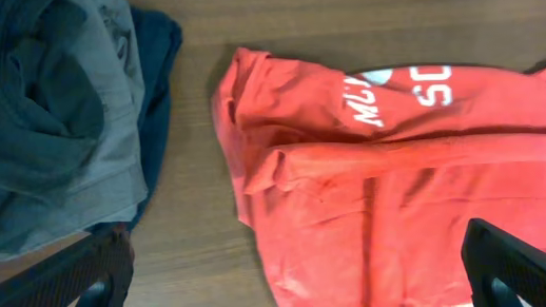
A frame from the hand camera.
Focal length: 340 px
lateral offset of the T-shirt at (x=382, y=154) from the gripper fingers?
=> Right by 9.7 centimetres.
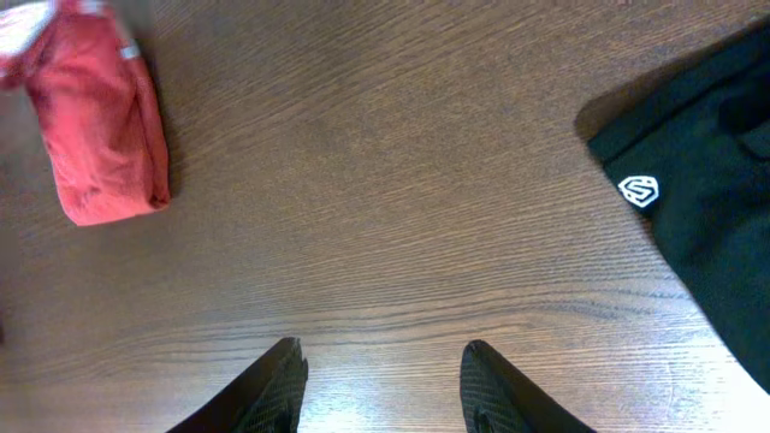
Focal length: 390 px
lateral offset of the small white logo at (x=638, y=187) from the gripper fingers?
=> Right by 12.5 centimetres.
